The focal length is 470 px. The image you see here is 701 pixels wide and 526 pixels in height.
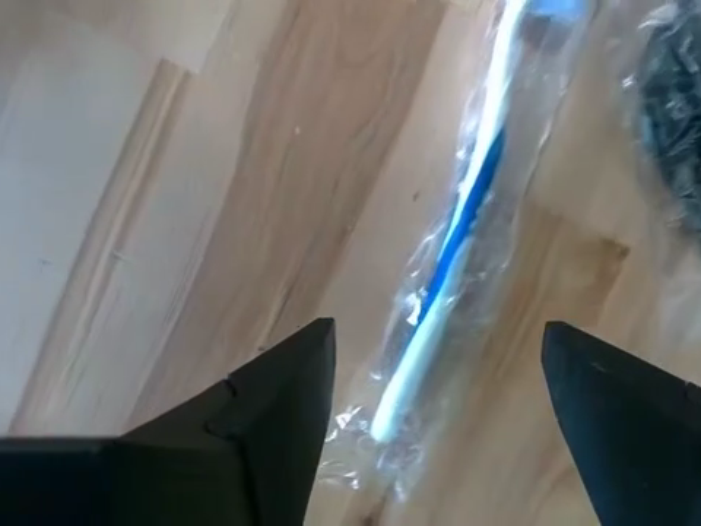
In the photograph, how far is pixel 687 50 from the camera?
12.3cm

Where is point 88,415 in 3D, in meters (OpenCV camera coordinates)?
(-0.076, 0.045, 0.145)

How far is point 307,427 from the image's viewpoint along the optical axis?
8.4 cm

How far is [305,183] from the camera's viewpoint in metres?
0.139

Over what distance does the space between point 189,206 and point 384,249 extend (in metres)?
0.057

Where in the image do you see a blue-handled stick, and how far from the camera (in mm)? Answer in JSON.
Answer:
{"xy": [447, 278], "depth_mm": 138}

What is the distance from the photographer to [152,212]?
14.1cm

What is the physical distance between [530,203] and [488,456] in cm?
7.8

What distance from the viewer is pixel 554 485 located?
0.140 meters

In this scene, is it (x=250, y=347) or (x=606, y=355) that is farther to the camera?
(x=250, y=347)

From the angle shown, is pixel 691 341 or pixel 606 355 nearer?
pixel 606 355

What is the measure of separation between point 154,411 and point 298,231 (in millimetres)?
68

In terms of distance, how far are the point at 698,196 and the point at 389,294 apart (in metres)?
0.095

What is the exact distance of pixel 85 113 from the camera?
14.0 centimetres

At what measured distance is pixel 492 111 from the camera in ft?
0.440

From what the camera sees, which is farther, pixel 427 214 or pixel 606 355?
pixel 427 214

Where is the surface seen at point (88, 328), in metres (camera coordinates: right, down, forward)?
(-0.075, 0.019, 0.143)

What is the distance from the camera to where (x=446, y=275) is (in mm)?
138
